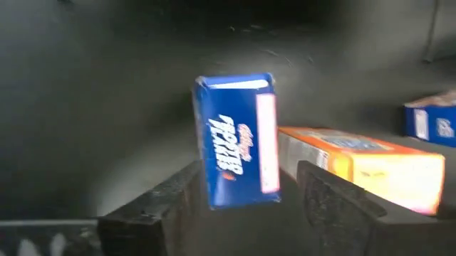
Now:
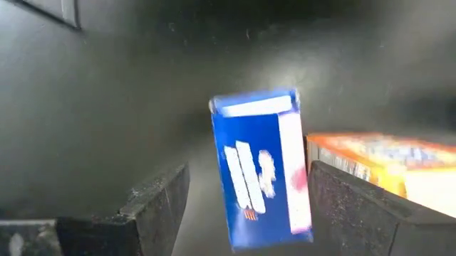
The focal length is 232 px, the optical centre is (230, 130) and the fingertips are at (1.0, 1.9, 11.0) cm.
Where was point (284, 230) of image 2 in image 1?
[257, 191]
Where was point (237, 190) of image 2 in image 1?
[219, 155]
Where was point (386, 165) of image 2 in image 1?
[341, 149]
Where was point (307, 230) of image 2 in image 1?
[275, 191]
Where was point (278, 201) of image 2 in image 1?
[252, 165]
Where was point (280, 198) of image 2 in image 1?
[254, 163]
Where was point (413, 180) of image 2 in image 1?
[360, 160]
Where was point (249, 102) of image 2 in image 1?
[231, 82]
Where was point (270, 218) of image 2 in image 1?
[246, 180]
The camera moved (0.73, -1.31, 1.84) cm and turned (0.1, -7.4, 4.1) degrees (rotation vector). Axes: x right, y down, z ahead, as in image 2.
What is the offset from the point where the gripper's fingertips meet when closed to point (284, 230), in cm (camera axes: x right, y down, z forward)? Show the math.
Match in image 1: (257, 191)
Lens distortion: small
Without the rotation = (257, 191) rotated by (-0.1, 7.4, -4.1) degrees = (292, 190)
Disparity in y = 190 - 230 = -40 px
Pixels from centre = 190 - 130 = 60 px
Depth = (focal length · move down - pixels from centre · move ahead) / disparity = (232 · (-1.31) - 60 · 1.84) / (-40) = (-303.92 - 110.4) / (-40) = -414.32 / (-40) = 10.4 cm
Right of the camera = (x - centre x) · depth / focal length = (284 - 230) · 10.4 / 232 = 2.4 cm
Down from the camera = (y - centre y) · depth / focal length = (230 - 130) · 10.4 / 232 = 4.5 cm
Offset = (right, down, depth) - fingertips = (2.4, 4.5, 10.4) - (1.0, 1.9, 11.0) = (1.4, 2.6, -0.6) cm
Between the fingers? no
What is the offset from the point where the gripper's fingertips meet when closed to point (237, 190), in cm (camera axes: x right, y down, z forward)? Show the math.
Match in image 1: (219, 155)
Lens distortion: small
Without the rotation = (219, 155) rotated by (-0.1, 7.4, -4.1) degrees = (251, 155)
Disparity in y = 155 - 190 = -35 px
Pixels from centre = 155 - 130 = 25 px
Depth = (focal length · move down - pixels from centre · move ahead) / disparity = (232 · (-1.31) - 25 · 1.84) / (-35) = (-303.92 - 46) / (-35) = -349.92 / (-35) = 10.0 cm
Right of the camera = (x - centre x) · depth / focal length = (237 - 230) · 10.0 / 232 = 0.3 cm
Down from the camera = (y - centre y) · depth / focal length = (190 - 130) · 10.0 / 232 = 2.6 cm
Offset = (right, down, depth) - fingertips = (0.3, 2.6, 10.0) - (1.0, 1.9, 11.0) = (-0.7, 0.7, -1.0) cm
Between the fingers? yes
